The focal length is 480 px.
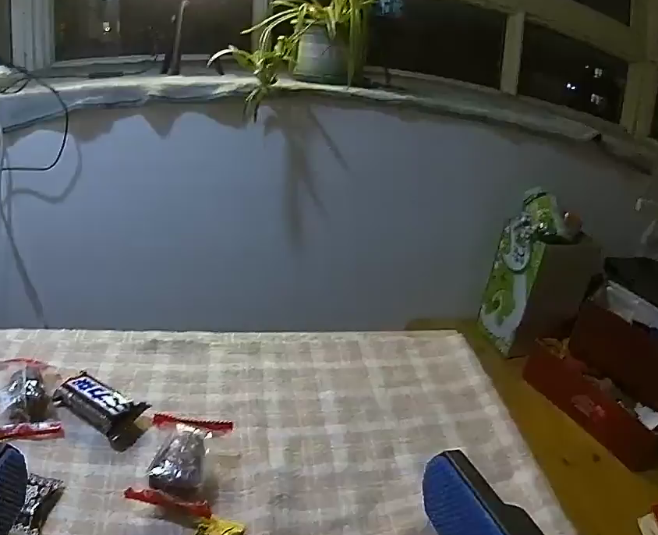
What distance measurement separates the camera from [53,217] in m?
0.736

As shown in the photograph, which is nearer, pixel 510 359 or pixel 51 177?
pixel 51 177

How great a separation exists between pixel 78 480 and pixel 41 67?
55.22 inches

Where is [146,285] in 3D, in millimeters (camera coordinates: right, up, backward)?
(-330, -31, -827)

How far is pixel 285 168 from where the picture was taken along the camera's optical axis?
0.796 m

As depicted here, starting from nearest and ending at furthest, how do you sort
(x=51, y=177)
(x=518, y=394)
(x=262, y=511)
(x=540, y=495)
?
(x=262, y=511) → (x=540, y=495) → (x=51, y=177) → (x=518, y=394)

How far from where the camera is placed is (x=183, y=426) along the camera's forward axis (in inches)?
11.53

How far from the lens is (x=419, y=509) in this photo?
11.59 inches

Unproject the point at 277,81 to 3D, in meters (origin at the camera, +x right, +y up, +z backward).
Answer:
(-0.070, 0.299, -0.730)

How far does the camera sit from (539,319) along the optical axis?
0.884 m

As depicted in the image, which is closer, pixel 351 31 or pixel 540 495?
pixel 540 495

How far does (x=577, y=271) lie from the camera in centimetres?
87.5

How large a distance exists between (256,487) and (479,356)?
699 mm

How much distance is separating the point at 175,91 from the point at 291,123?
19.5 centimetres

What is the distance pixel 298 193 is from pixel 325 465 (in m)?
0.566

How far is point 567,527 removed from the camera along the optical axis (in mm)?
278

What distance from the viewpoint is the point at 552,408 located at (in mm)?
786

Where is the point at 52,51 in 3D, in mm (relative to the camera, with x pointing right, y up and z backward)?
(-822, 717, -1226)

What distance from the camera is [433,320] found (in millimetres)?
990

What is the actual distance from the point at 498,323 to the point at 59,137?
0.877 metres

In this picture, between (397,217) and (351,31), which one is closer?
(351,31)

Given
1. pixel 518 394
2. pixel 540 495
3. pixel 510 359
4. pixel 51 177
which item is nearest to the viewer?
pixel 540 495

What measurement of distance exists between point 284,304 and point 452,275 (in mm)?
342
